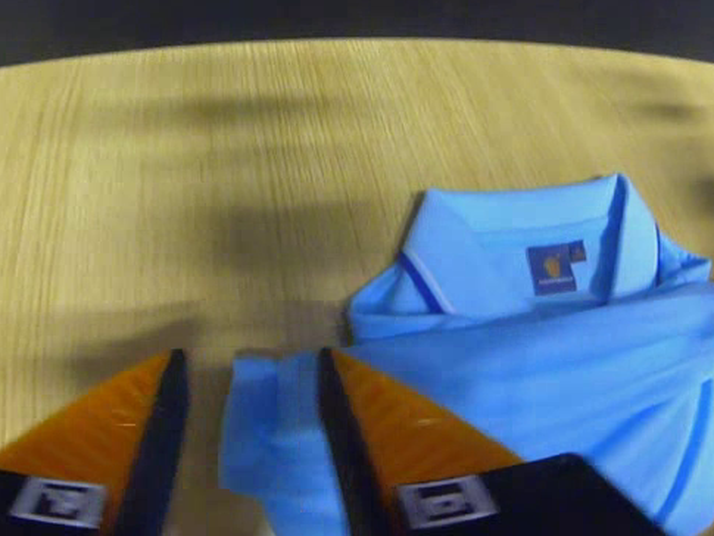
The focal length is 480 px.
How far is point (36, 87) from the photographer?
0.816 feet

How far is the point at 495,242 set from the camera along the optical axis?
24.9 centimetres

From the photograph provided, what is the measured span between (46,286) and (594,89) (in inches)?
16.10

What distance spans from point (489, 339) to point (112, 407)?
0.555ft

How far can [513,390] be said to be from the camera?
0.697 ft

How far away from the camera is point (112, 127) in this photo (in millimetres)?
248

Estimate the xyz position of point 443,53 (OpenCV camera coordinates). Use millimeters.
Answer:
(71, -172, 309)

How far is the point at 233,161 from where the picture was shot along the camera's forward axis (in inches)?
9.90

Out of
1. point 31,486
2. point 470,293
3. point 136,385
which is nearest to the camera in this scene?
point 31,486

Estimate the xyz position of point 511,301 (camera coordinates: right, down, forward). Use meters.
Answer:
(0.081, 0.022, 0.239)

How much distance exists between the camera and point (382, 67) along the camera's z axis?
296 mm

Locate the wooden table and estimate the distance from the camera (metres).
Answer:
(18, 230), 0.213 metres

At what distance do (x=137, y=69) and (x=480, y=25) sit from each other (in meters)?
0.255

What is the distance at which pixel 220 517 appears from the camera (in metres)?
0.182

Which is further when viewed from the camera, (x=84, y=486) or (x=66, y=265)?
(x=66, y=265)

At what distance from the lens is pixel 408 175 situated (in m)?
0.263

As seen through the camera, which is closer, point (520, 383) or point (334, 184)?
point (520, 383)

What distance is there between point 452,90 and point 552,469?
0.912ft

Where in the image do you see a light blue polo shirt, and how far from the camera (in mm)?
(563, 362), 220 mm
